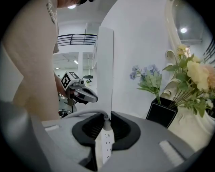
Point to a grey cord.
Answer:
(78, 114)

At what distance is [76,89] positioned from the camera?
0.197 meters

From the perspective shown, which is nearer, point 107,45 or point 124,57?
point 124,57

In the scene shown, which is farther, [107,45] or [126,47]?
[107,45]

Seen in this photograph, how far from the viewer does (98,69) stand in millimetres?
722

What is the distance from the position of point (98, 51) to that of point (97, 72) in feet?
1.037

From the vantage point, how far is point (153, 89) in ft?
0.562

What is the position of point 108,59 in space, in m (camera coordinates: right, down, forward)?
(0.021, -0.402, 0.743)

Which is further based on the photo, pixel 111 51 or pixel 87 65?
pixel 87 65

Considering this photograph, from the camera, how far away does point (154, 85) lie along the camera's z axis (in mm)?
169

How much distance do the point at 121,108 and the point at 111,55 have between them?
31.36 inches

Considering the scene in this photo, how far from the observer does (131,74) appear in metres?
0.268

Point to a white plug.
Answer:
[106, 126]

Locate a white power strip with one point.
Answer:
(107,147)

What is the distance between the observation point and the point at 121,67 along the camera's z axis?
0.594 m

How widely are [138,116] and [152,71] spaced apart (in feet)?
1.202

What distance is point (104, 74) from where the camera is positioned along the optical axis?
765mm

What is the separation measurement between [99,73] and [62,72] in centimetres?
495.8

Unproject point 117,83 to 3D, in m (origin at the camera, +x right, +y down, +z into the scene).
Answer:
(0.140, -0.035, 0.694)

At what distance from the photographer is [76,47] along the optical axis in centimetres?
223.4
